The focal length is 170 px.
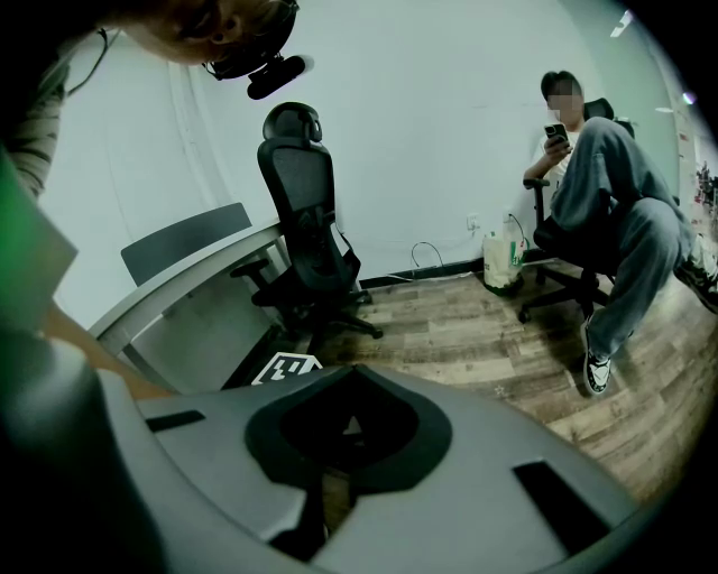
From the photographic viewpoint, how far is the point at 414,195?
3.091 ft

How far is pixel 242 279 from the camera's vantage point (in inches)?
41.88

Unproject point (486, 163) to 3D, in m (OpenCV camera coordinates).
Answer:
(0.766, -0.715, 0.720)

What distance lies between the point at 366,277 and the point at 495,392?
108.6 centimetres

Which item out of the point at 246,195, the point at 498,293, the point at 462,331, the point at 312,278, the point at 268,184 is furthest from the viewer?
the point at 246,195

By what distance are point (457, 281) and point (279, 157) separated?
3.966 ft

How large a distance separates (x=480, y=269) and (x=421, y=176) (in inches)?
30.27

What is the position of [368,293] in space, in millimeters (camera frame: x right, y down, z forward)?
(97, 61, 1259)

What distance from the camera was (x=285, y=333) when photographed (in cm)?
125.3

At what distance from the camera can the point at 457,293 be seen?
0.991 metres

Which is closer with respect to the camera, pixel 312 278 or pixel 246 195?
pixel 312 278

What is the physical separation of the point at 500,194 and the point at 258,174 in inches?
62.95

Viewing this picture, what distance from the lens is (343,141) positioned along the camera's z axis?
2.763 ft

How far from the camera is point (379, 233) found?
1.125 m

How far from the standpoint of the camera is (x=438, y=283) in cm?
114.6

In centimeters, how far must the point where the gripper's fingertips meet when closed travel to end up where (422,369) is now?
71.6

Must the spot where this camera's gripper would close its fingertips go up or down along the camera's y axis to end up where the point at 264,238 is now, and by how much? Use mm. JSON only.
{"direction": "up", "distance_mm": 215}

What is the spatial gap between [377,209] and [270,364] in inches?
41.42

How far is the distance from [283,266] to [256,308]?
1.317 ft

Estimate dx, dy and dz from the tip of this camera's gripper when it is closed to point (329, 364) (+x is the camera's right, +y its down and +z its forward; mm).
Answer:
(-136, 385, 769)

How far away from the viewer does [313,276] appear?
0.674m

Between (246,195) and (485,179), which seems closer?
(485,179)

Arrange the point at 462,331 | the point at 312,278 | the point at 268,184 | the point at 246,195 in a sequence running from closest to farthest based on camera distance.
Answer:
the point at 268,184 < the point at 312,278 < the point at 462,331 < the point at 246,195

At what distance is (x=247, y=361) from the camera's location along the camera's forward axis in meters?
0.988

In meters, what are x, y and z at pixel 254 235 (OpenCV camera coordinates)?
(-0.324, -0.157, 0.487)

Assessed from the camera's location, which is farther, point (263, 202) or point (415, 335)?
point (263, 202)

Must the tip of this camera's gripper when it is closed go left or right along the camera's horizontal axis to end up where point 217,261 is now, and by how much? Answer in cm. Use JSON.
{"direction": "left", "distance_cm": 36.5}
